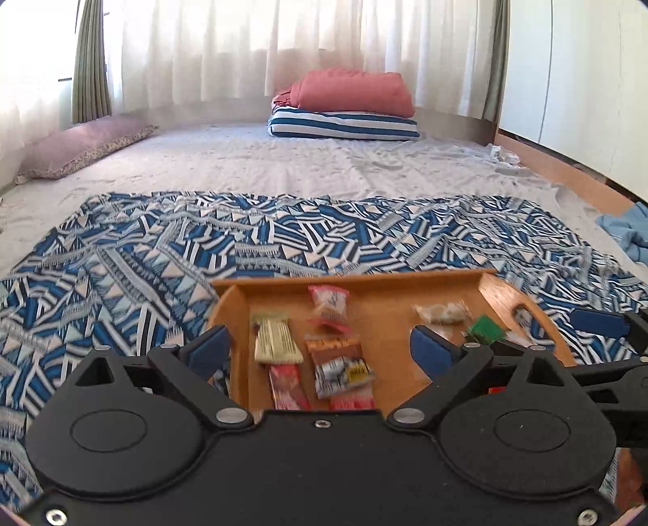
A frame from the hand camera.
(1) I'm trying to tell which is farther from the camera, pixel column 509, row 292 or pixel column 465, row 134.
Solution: pixel column 465, row 134
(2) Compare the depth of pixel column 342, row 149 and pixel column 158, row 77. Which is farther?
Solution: pixel column 158, row 77
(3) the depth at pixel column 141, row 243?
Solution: 42.1 centimeters
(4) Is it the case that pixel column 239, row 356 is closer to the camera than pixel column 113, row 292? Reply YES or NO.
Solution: YES
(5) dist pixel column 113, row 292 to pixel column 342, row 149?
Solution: 85.2 centimeters
